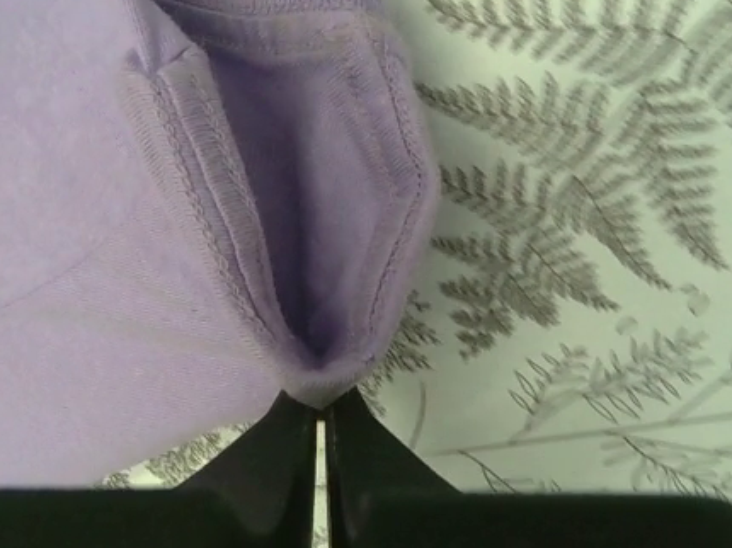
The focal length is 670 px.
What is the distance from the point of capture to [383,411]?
188 millimetres

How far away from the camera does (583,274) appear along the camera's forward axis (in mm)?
167

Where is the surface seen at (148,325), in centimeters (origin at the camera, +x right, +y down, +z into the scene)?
(-6.0, 1.4, 18.2)

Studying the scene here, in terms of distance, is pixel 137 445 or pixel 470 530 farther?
pixel 137 445

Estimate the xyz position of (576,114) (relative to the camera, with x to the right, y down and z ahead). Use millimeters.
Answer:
(48, -37, 158)

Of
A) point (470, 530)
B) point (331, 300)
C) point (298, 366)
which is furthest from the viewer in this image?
point (331, 300)

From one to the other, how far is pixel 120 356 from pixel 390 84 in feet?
0.357

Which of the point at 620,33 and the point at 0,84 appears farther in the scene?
the point at 0,84

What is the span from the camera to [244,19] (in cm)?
15.3

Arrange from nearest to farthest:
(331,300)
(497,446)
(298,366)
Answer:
(298,366)
(331,300)
(497,446)

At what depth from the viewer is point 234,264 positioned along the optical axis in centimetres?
14.5

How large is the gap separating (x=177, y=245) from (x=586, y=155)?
0.335 ft

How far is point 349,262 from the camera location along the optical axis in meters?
0.154

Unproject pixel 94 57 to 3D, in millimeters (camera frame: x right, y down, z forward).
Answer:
(-66, -53, 159)

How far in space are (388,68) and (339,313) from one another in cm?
5.5

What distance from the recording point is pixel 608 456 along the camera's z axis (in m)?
0.178

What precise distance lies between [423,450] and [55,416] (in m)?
0.113

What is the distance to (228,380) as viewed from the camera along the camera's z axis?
182 mm

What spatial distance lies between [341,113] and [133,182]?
5.8cm

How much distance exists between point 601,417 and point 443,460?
44 millimetres

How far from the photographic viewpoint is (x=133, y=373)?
19.0 cm

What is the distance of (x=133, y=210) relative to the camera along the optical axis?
0.172 metres
